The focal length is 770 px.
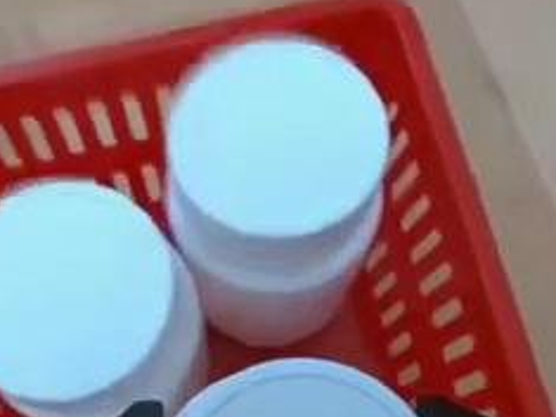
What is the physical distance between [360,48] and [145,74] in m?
0.04

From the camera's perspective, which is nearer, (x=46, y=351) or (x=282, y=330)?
(x=46, y=351)

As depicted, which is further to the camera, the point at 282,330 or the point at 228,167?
the point at 282,330

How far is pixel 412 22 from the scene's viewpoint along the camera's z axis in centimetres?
15.1

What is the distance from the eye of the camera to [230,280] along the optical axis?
13.1 centimetres

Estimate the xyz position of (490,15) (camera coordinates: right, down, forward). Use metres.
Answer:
(0.058, -0.053, 0.224)

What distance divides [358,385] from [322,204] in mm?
32

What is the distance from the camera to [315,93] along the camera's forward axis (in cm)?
12.2

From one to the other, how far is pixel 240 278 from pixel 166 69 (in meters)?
0.05

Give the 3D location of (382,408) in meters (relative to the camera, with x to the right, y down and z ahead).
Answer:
(0.013, 0.024, 0.092)

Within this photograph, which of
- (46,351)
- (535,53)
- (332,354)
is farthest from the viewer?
(535,53)

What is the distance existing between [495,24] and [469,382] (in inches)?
4.57

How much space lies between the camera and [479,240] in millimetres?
137

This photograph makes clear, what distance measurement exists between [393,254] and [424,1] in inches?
3.58

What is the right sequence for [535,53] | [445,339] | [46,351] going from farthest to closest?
[535,53]
[445,339]
[46,351]

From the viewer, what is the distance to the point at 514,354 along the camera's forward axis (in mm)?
131

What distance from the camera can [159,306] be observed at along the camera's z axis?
114 mm

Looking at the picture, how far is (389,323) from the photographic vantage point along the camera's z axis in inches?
6.87

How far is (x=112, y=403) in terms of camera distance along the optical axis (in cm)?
11.4

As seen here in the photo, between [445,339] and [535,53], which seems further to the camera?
[535,53]

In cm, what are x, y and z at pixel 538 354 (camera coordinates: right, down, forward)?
(6.3, 3.6, 18.8)

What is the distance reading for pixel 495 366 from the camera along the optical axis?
0.13 m

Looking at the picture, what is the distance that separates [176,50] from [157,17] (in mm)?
76
